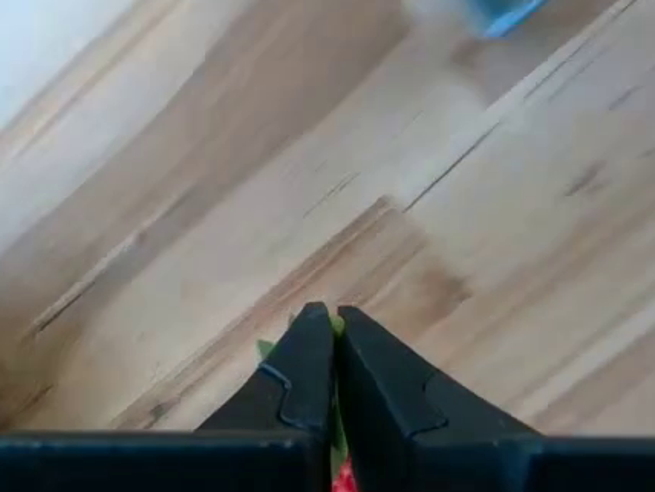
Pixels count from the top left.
Range to the spot at 389,134? Measure in cm. Round it. Return JSON.
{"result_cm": 16}
Range to the spot at 319,244? Measure in cm. Round it. Return JSON.
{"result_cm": 16}
Range to the spot at 475,42? Measure in cm. Round it. Return JSON.
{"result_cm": 16}
Range to the spot at 25,330? Measure in cm. Round it. Return JSON.
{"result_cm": 16}
Range to the spot at 158,451? Measure in cm. Round it. Return JSON.
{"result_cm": 3}
Range to the spot at 179,334? Measure in cm. Round it. Return JSON.
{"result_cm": 17}
Would the spot at 429,75 be more than 8 centimeters from the camera in this shot? Return JSON.
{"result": true}
